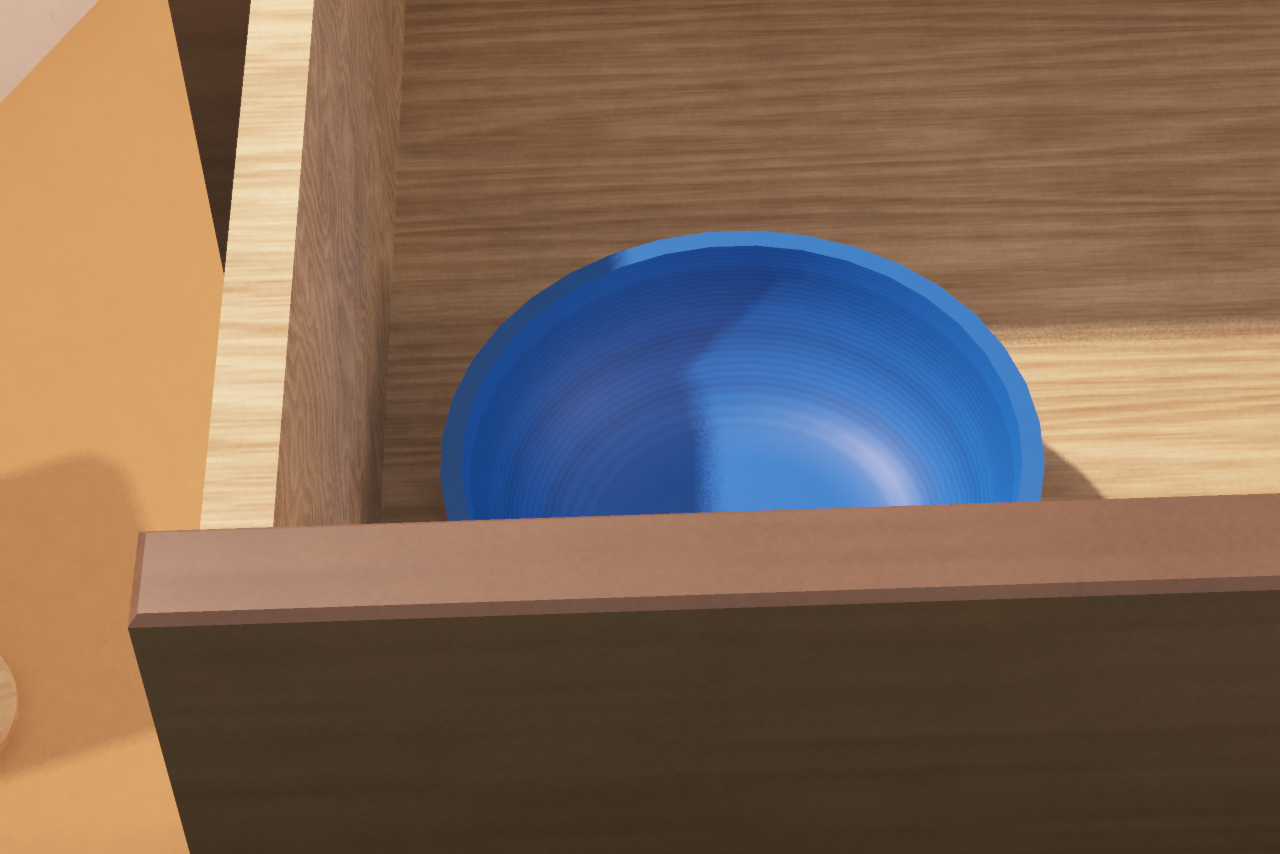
- Pick the nearer of the spot at pixel (1074, 309) and the spot at pixel (194, 523).
= spot at pixel (1074, 309)
- Pick the nearer of the spot at pixel (62, 465) and the spot at pixel (1065, 702).
= spot at pixel (1065, 702)
- Pick the nearer of the spot at pixel (981, 343) and the spot at pixel (1276, 823).
= spot at pixel (1276, 823)
- Say whether the spot at pixel (328, 838) is located less than 100 millimetres from the camera that shot this.
= No
